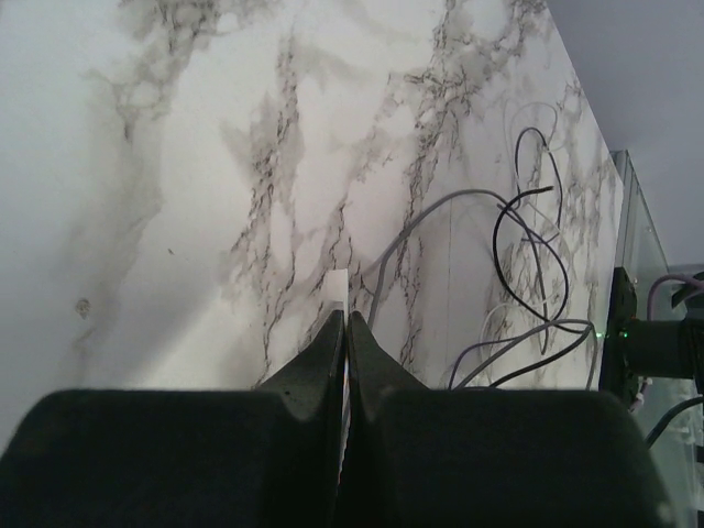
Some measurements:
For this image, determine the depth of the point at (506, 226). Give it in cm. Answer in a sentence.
The point at (506, 226) appears at a camera distance of 33.9 cm.
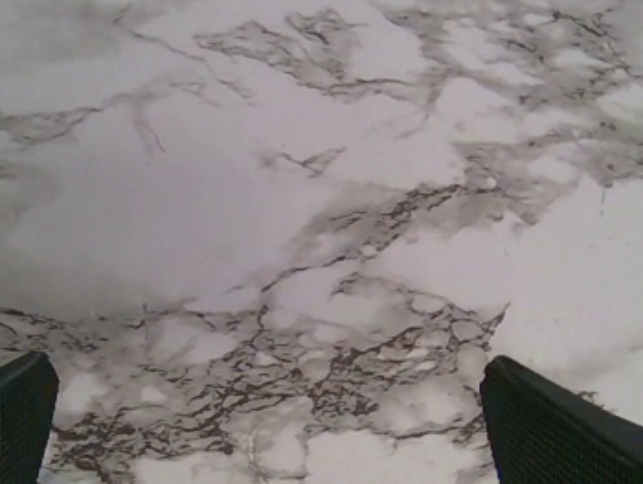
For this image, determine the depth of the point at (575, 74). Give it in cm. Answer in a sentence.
The point at (575, 74) appears at a camera distance of 34.5 cm.
